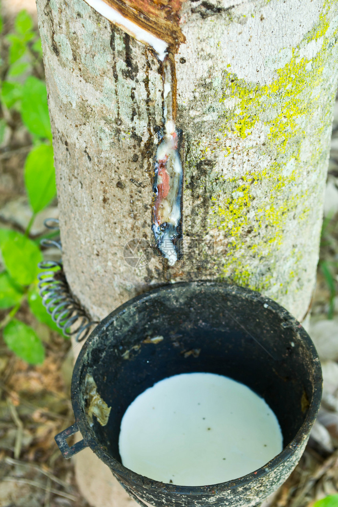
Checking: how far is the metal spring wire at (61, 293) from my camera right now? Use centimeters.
47.9cm
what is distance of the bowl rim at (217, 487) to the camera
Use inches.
13.4in
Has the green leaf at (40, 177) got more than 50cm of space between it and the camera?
Yep
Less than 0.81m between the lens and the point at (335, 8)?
Yep
